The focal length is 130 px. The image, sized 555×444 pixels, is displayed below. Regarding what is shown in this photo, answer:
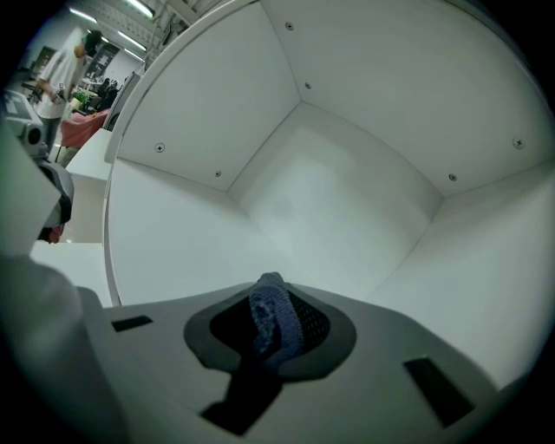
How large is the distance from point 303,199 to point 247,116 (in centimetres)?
19.7

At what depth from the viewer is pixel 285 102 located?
239mm

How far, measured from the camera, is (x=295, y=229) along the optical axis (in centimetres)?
25.5

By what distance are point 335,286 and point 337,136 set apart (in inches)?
11.69

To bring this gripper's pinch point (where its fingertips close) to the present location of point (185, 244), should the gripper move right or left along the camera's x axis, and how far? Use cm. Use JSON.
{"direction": "left", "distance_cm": 8.9}

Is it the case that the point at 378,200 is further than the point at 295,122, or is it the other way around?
the point at 295,122

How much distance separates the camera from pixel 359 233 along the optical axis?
209mm

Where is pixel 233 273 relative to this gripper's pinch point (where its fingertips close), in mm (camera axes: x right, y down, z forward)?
(-42, 9, 33)

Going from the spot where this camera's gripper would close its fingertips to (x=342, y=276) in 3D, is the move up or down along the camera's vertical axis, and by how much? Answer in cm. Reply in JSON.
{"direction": "down", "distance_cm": 5.1}

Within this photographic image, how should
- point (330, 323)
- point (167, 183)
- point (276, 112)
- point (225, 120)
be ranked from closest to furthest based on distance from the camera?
point (330, 323)
point (167, 183)
point (225, 120)
point (276, 112)

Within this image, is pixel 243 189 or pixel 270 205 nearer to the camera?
pixel 270 205

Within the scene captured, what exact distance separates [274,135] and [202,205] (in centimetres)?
22.9

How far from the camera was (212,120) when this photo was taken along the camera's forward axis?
17.1 cm

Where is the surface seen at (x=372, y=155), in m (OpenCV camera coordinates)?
(0.183, -0.122, 0.202)

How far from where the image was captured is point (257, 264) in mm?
185

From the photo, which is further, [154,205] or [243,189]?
[243,189]

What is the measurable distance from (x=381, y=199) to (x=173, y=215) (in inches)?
12.58

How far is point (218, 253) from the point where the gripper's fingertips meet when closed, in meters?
0.075

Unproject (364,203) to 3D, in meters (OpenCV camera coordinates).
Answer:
(0.157, -0.029, 0.207)

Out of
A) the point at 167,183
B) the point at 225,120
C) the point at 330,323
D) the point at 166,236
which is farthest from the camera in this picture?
the point at 225,120

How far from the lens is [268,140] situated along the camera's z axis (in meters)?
0.287

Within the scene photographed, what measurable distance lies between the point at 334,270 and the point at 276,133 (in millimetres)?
326

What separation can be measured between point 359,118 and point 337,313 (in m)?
0.309

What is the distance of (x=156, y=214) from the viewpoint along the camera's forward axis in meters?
0.115

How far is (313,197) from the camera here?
9.60 inches

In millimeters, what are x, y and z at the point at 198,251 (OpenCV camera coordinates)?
(-84, 34, 127)

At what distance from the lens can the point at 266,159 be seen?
286 millimetres
